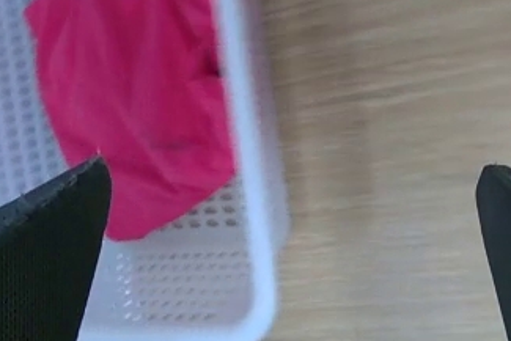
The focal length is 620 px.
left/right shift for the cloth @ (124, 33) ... 12.3 centimeters to the left
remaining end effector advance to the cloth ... 22.3 centimeters
